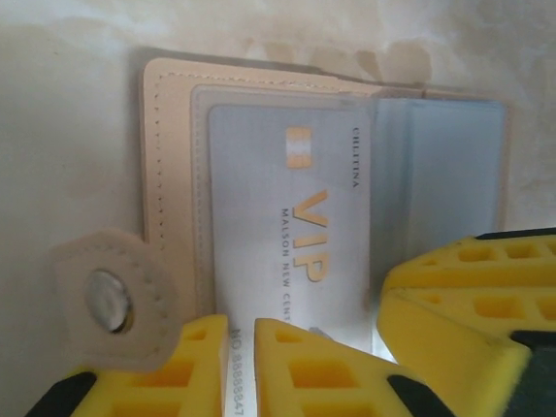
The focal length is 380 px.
To reach the pale grey credit card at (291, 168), the hand has to go right.
Ignoring sideways offset, the pale grey credit card is ahead of the fingertips along the tool axis by 0.029 m.
On the wrist cam picture, the pale grey credit card is away from where the fingers aim, vertically, by 0.033 m up.
